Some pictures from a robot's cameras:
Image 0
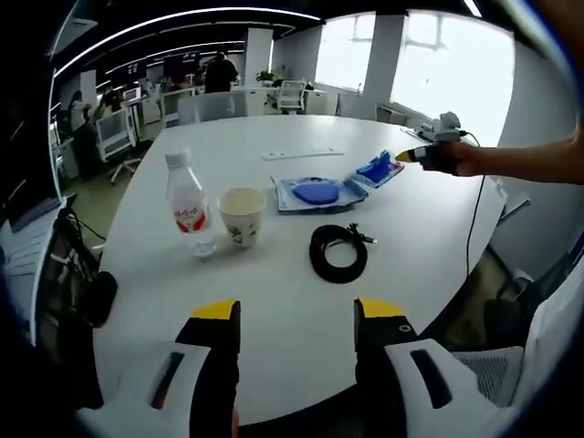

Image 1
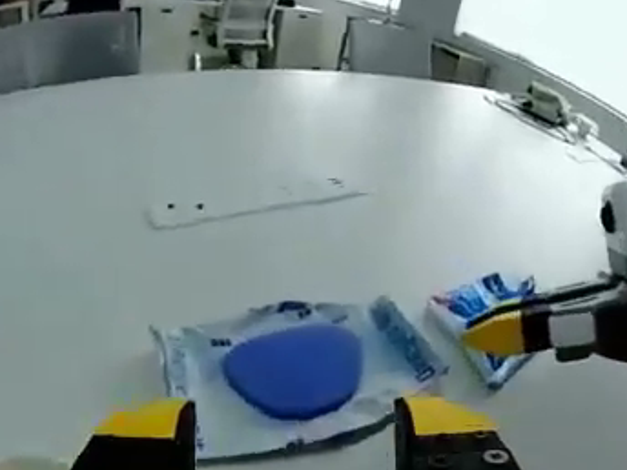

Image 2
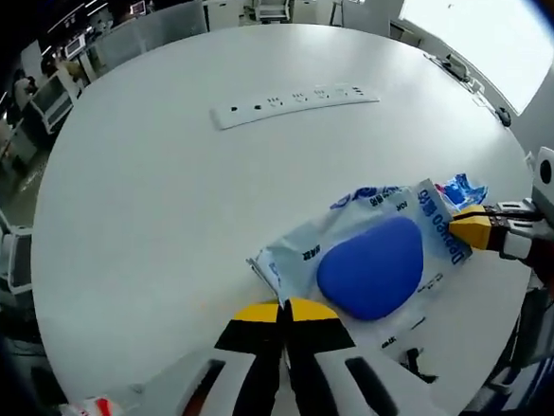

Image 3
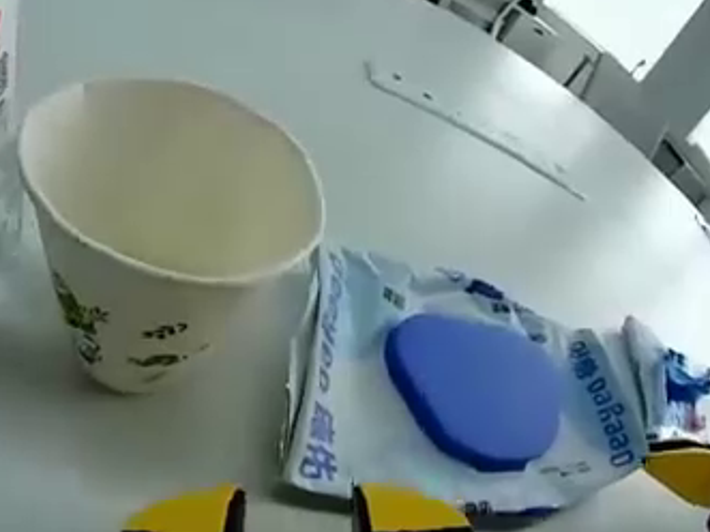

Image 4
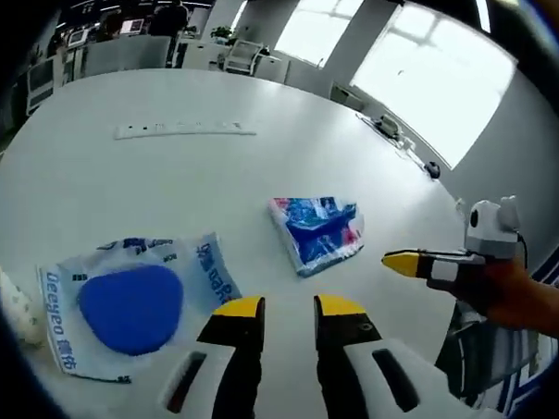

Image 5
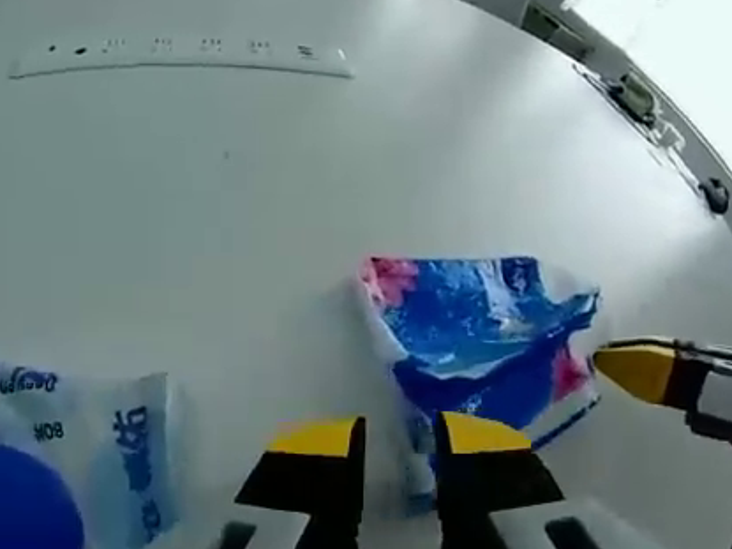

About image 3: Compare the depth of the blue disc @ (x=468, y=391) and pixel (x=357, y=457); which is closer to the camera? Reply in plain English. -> It looks like pixel (x=357, y=457) is nearer.
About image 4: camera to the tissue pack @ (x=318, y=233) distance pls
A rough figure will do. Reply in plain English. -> Depth: 24 cm.
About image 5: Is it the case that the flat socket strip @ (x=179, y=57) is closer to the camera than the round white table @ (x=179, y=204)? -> no
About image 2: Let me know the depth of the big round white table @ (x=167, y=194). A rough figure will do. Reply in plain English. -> 19 cm.
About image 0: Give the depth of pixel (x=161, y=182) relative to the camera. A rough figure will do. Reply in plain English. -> I'd estimate 43 cm.
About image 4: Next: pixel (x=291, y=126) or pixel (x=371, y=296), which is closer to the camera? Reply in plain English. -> It looks like pixel (x=371, y=296) is nearer.
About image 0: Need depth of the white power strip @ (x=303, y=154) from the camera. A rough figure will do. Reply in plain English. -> 61 cm.
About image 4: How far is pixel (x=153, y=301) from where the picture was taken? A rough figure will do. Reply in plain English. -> I'd estimate 12 cm.
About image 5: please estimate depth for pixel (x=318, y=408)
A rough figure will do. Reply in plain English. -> It's roughly 14 cm from the lens.
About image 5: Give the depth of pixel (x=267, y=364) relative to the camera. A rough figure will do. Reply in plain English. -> Somewhere near 14 cm.
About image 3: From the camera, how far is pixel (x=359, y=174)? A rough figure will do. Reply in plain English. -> Approximately 27 cm.
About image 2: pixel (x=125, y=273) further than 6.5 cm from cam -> yes
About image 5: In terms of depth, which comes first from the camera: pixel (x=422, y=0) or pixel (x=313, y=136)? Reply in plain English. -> Should be pixel (x=313, y=136).
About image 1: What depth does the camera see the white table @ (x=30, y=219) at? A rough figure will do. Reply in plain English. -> 35 cm.
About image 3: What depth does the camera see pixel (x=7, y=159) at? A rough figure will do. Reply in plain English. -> The camera is 9 cm from pixel (x=7, y=159).
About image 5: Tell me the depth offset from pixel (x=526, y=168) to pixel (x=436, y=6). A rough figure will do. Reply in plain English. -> Pixel (x=436, y=6) is 29 cm farther back.
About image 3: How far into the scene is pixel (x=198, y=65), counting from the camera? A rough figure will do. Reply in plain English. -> Roughly 27 cm from the viewpoint.
